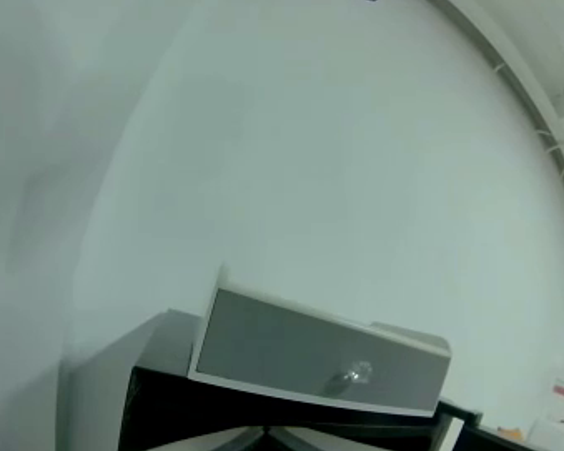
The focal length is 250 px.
Operator: Tell me how far into the scene point <130, 118> sits, measured from the camera. (in cm) Digits only.
Robot: 45.9
Operator: Distance from camera: which is greater, point <320, 222> or point <205, 167>?
Robot: point <320, 222>
Operator: Determine the distance from point <320, 222> to point <115, 132>. (in cm) Digits only.
Robot: 45.8
Operator: distance from camera to point <107, 298>? (in cm) Digits only.
Robot: 38.5
Operator: What is the distance between the camera and point <366, 122>? (in cm) Digits only.
Robot: 71.5
Operator: Guess how far point <406, 135> is from the lens. (in cm) Digits only.
Robot: 77.4
Operator: Checking: how far is point <205, 167> from point <130, 118>? (in cm) Digits only.
Robot: 18.1
Operator: From where this photo was taken, how far away is point <115, 132>? (in cm) Digits only.
Robot: 42.0
